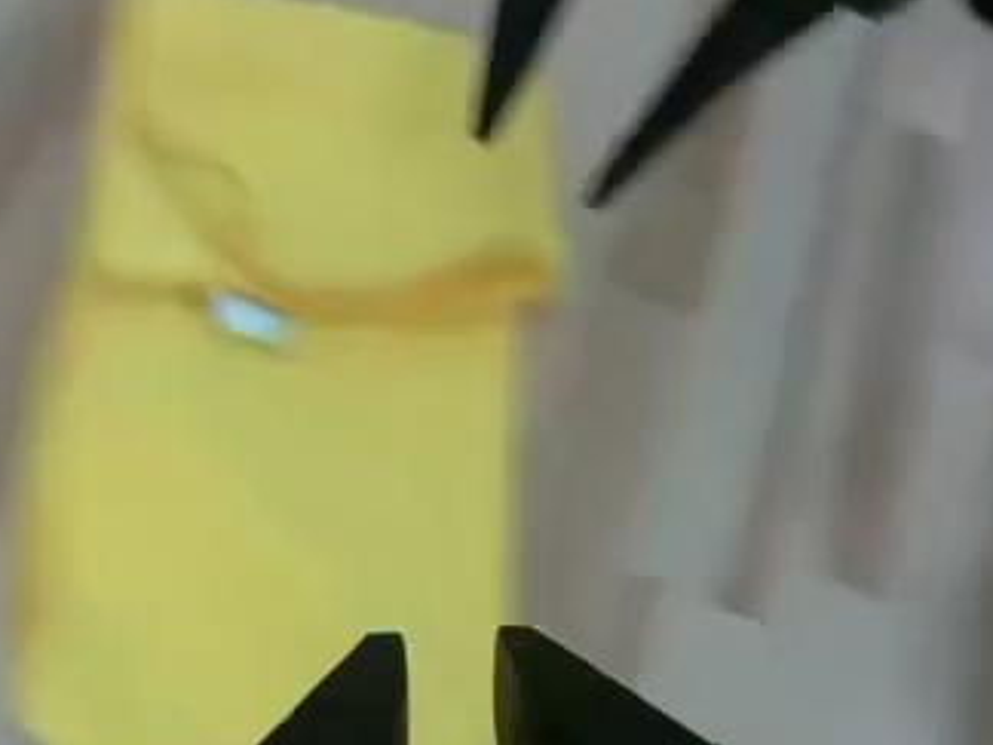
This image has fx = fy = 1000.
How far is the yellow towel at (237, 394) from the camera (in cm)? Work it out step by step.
Actual size ≈ 14.5 cm
Edge pixels: (44, 370), (512, 430)
Size in the image = √((512 − 44)² + (430 − 370)²) = 472 px
Distance = focal length × actual size ÷ size in the image = 1000 × 14.5 ÷ 472 = 30.7 cm
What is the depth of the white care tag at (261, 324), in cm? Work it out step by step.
Actual size ≈ 2.8 cm
Edge pixels: (209, 303), (291, 336)
Size in the image = √((291 − 209)² + (336 − 303)²) = 88 px
Distance = focal length × actual size ÷ size in the image = 1000 × 2.8 ÷ 88 = 31.8 cm
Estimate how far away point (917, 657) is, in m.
0.320
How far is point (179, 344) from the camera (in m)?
0.304
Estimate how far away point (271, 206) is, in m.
0.322
